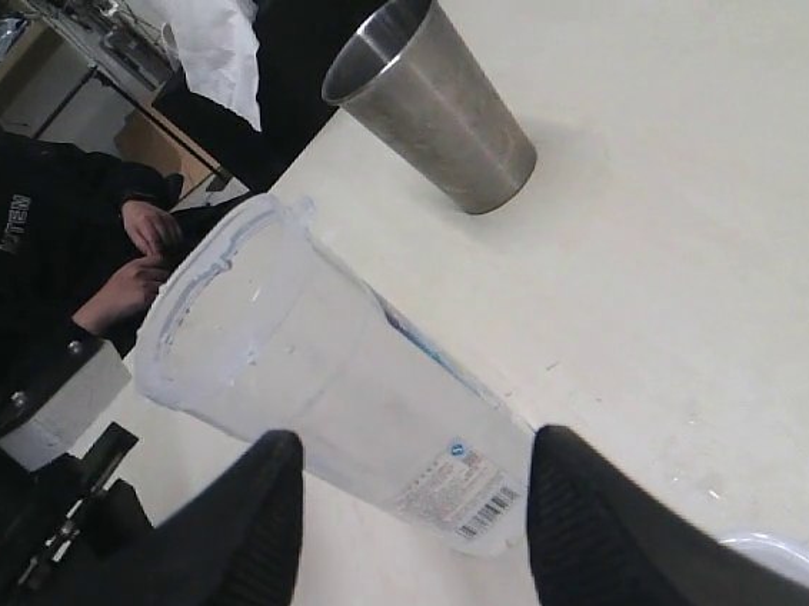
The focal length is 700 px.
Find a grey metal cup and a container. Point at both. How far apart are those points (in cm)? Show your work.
Grey metal cup: at (406, 77), depth ≈ 37.8 cm
Container: at (263, 336), depth ≈ 21.1 cm
Offset in the image plane ≈ 14.1 cm
Depth offset = 37.8 − 21.1 = 16.7 cm
Straight-line distance = √(offset in the image plane² + depth offset²) = √(14.1² + 16.7²) = 21.9 cm
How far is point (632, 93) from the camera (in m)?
0.42
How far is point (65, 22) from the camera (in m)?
2.93
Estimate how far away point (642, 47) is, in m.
0.44
